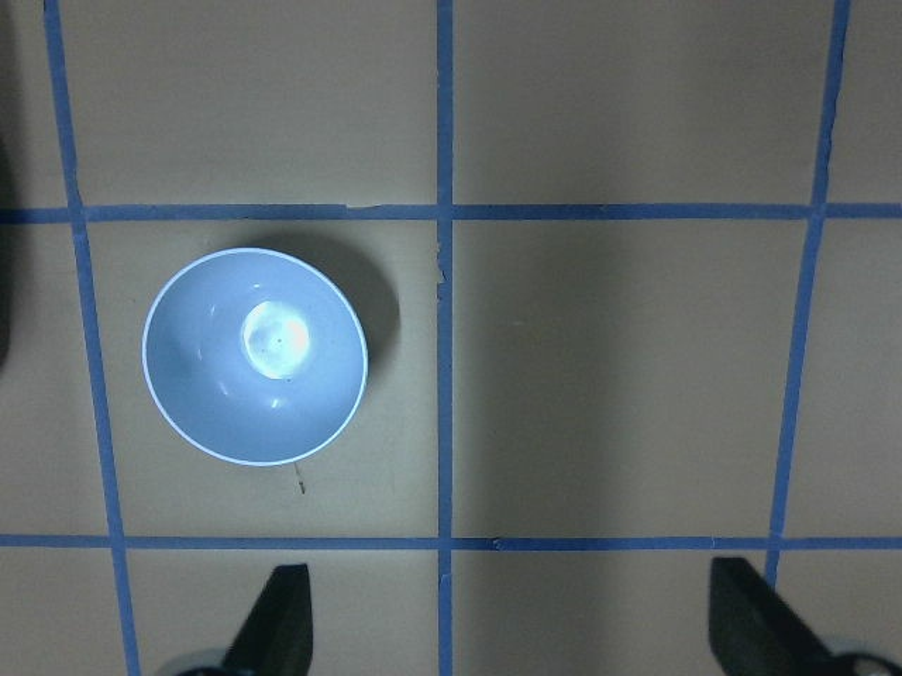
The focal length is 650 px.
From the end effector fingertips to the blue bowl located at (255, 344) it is 32.5 cm.
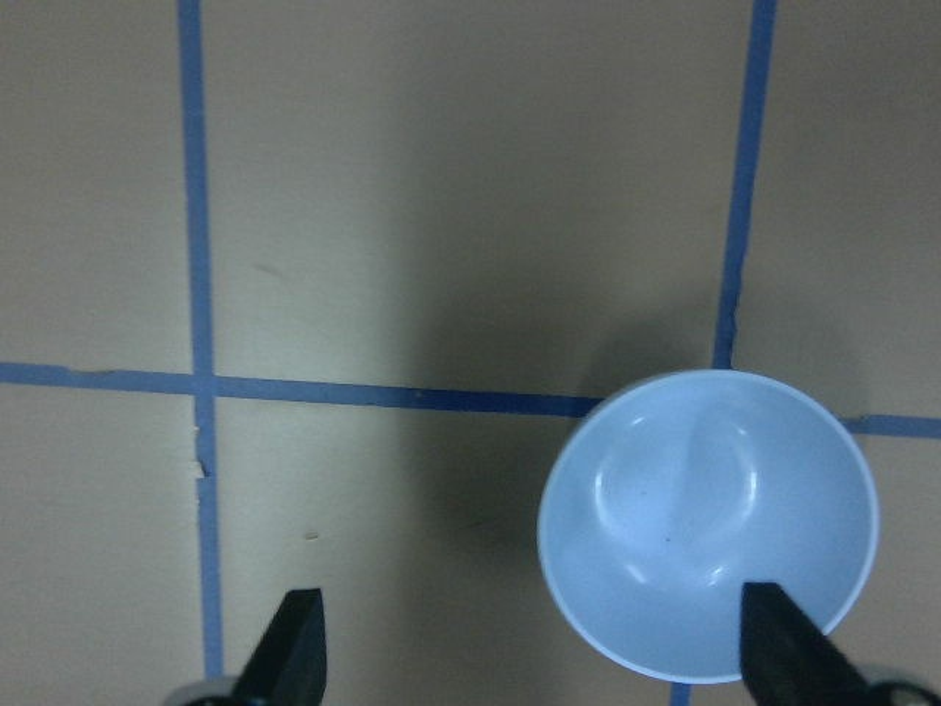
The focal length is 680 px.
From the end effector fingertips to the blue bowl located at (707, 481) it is 18.1 cm.
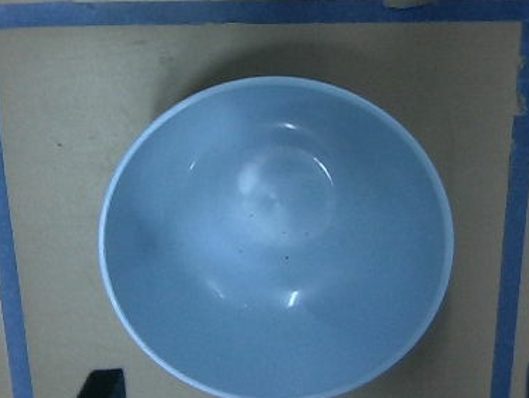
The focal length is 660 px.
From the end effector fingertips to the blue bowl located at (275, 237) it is 14.7 cm.
